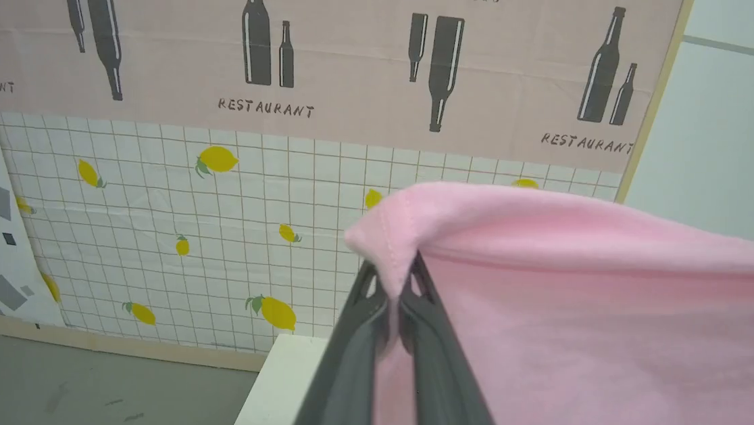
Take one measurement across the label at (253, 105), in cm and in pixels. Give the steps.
Actual size ≈ 15.9 cm
Edges: (218, 102), (312, 112)
Apparent size = sqrt((312 - 218)^2 + (112 - 102)^2) = 95 px
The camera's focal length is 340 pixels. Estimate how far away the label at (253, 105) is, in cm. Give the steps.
Distance = focal length * actual size / apparent size = 340 * 15.9 / 95 = 56.9 cm
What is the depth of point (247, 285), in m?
0.709
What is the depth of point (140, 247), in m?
0.682
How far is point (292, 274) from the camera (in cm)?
69.3
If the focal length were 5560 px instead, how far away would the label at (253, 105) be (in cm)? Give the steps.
Distance = focal length * actual size / apparent size = 5560 * 15.9 / 95 = 930.6 cm
